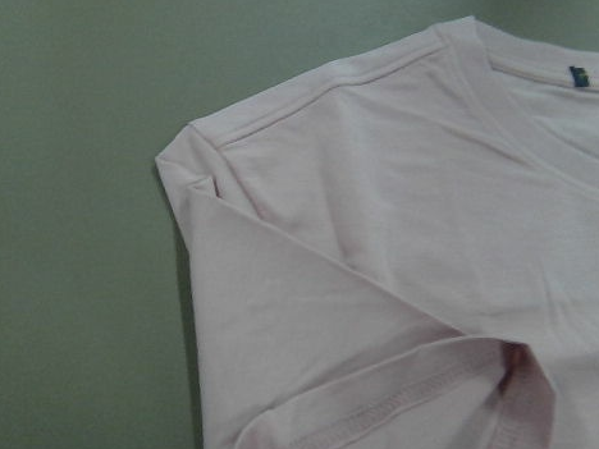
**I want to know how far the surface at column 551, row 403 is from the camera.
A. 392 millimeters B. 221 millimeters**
B

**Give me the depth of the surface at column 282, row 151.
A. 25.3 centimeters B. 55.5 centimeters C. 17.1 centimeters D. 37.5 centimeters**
A

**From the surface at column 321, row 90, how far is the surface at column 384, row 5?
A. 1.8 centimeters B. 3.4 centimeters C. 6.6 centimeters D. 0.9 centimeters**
C

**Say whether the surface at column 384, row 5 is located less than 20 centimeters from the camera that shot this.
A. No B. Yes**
A

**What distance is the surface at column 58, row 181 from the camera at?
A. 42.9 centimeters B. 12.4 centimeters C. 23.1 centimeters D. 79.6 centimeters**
C

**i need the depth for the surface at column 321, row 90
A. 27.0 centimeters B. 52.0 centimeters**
A

